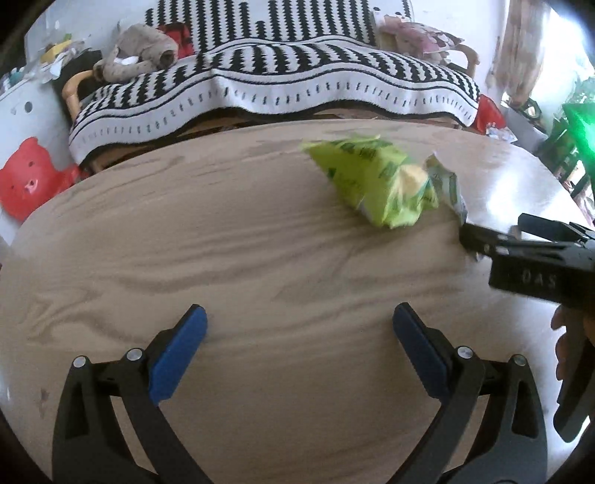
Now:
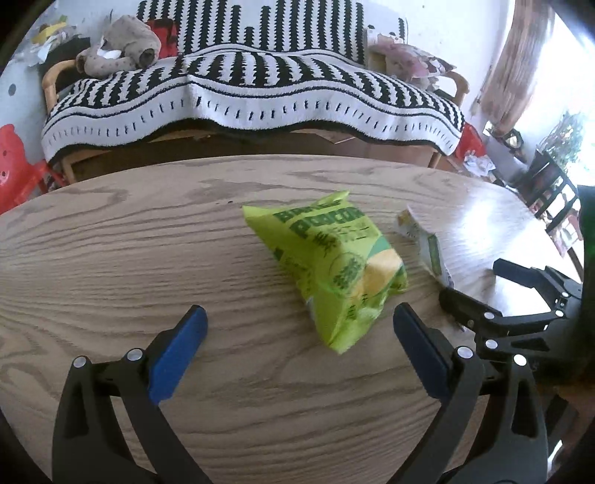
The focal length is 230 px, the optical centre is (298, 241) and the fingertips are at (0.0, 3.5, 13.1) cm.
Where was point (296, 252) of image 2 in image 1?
[346, 170]
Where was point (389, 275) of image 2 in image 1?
[420, 183]
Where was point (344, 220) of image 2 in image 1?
[379, 145]
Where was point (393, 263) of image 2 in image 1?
[421, 175]
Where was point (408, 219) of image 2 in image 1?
[434, 161]
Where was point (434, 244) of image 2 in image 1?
[453, 181]
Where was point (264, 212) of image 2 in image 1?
[317, 143]
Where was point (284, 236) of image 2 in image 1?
[336, 155]
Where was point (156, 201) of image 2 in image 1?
[211, 159]
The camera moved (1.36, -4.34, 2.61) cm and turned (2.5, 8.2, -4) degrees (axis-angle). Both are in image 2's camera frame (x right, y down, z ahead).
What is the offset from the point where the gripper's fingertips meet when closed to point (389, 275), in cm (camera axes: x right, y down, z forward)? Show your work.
Match in image 1: (420, 183)
Lens distortion: too large to triangulate
Depth ≈ 11.1 cm
Right of the camera ≈ 4.7 cm
Down from the camera ≈ 1.7 cm
From the fingertips = (right, down, depth) − fingertips = (4.7, 1.7, 11.1) − (0.0, 3.5, 13.1) = (4.7, -1.8, -2.0) cm
Would the fingertips close on that exact spot? no
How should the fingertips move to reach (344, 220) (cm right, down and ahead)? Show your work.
Match in image 1: (379, 145)
Lens distortion: too large to triangulate
Depth ≈ 11.8 cm
Right of the camera = (x − centre x) × depth / focal length = (344 − 298) × 11.8 / 230 = 2.4 cm
Down from the camera = (y − centre y) × depth / focal length = (220 − 241) × 11.8 / 230 = -1.1 cm
From the fingertips = (right, down, depth) − fingertips = (2.4, -1.1, 11.8) − (0.0, 3.5, 13.1) = (2.4, -4.6, -1.3) cm
Would the fingertips close on that exact spot? no
